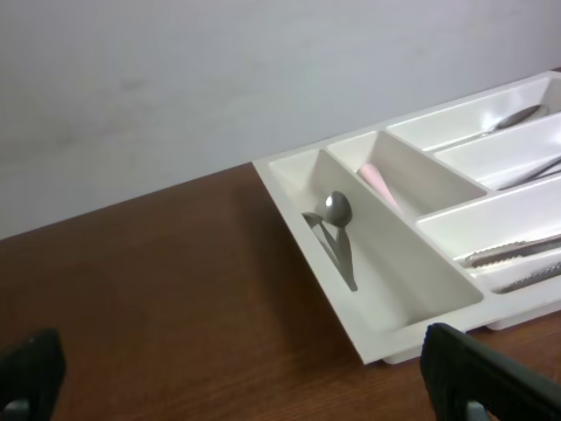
<question>Please tell me whether the point at (136, 180) or the point at (22, 359) is farther from the camera.</question>
<answer>point at (136, 180)</answer>
<question>what depth is the point at (216, 234) at
I need it in centimetres. Digits only.</question>
<answer>46.9</answer>
<question>Give me the direct distance from the point at (98, 323) to the point at (517, 262). I need it in centimetres. Digits only.</question>
<answer>39.1</answer>
<question>Looking at this photo, what's the depth of the point at (526, 397) in centimetres? Digits only.</question>
<answer>6.6</answer>
<question>Please compute the straight-line distance between the point at (154, 278) and the point at (22, 359). I need it in centimetres. Digits only.</question>
<answer>35.5</answer>
<question>which of the point at (154, 278) and the point at (517, 262) does the camera see from farther away</question>
<answer>point at (154, 278)</answer>
<question>Please tell me the depth of the point at (98, 323) as seen from the camera. I need it in centimetres. Digits only.</question>
<answer>36.9</answer>
<question>how far is the point at (216, 234) from the point at (136, 180) in real life
I need it in centimetres. Digits only.</question>
<answer>21.7</answer>
